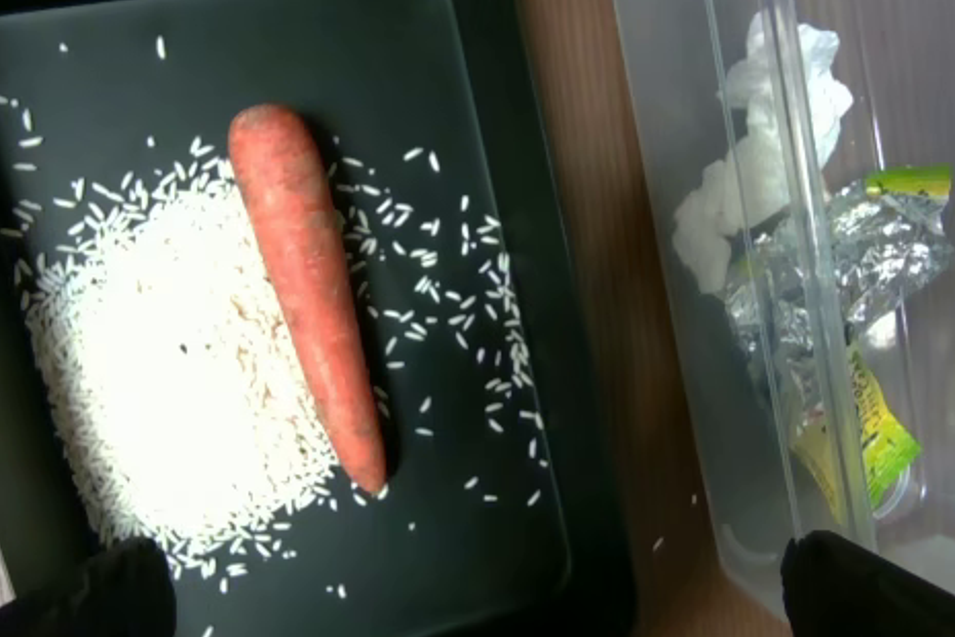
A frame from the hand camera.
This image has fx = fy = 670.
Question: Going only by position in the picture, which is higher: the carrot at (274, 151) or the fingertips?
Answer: The carrot at (274, 151) is higher in the picture.

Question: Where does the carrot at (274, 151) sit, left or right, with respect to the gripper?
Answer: Relative to the end effector, the carrot falls on the left.

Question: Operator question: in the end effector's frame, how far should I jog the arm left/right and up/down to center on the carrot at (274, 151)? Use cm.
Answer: To center the carrot at (274, 151) on the tool axis, the gripper moves 6.4 centimetres to the left and 3.1 centimetres up.

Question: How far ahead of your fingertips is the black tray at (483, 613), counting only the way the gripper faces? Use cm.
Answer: The forward distance from the fingertips along the tool axis to the black tray is 12.0 centimetres.

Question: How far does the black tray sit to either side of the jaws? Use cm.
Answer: The lateral move that lines the hand up with the black tray is 0.5 centimetres to the right.

